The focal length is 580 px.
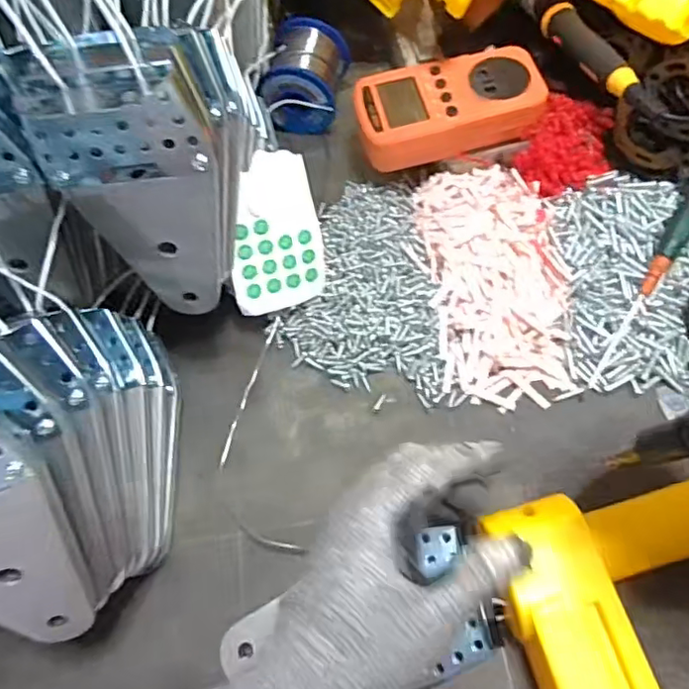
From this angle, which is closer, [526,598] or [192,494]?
[526,598]

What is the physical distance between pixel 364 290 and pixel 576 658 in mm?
232

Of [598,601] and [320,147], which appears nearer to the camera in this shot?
[598,601]

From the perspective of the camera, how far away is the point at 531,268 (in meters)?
0.374

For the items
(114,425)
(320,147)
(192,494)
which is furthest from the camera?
(320,147)

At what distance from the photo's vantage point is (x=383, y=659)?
236 millimetres

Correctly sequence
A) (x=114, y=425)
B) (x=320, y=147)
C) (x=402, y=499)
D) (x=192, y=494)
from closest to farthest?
(x=402, y=499) → (x=114, y=425) → (x=192, y=494) → (x=320, y=147)

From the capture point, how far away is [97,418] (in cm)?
27.2

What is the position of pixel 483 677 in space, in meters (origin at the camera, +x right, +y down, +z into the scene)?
(0.072, 0.170, 0.310)

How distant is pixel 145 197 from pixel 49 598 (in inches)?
6.89

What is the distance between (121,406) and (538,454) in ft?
0.782

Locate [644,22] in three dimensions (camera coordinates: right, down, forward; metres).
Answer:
(0.211, -0.227, 0.391)

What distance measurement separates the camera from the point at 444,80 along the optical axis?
0.393 m

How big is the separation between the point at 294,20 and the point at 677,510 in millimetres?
424

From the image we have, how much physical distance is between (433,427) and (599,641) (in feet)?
0.457

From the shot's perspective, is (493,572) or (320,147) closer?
(493,572)

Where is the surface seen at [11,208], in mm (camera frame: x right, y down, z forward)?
(-148, -61, 259)

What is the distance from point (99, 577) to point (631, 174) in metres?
0.394

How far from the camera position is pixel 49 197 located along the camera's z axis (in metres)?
0.259

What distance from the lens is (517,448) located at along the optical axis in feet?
1.167

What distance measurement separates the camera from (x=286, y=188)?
0.354 m

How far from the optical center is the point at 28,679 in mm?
327

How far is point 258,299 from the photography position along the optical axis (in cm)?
37.1
